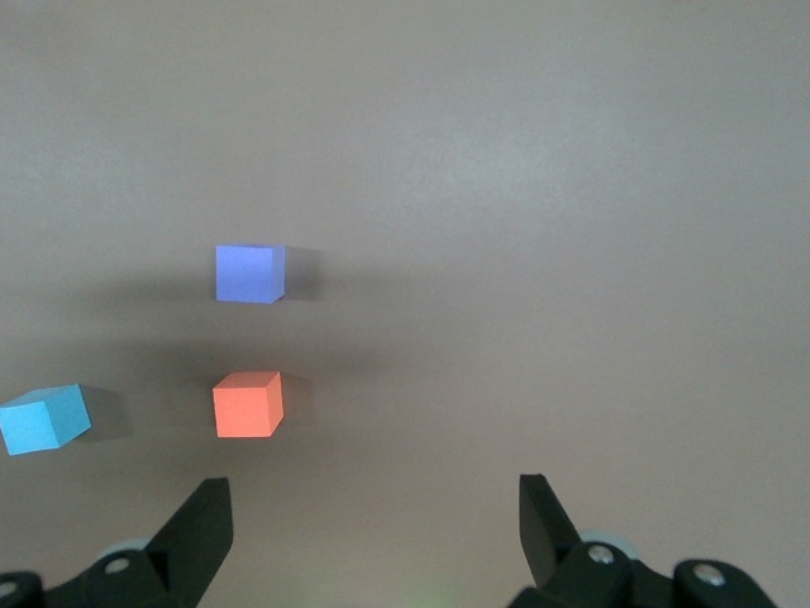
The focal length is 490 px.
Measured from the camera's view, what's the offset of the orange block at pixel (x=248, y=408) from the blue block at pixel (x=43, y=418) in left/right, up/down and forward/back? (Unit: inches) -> right by 9.3 / up by 0.5 / forward by 0.0
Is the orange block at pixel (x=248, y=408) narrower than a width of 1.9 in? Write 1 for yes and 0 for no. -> 0
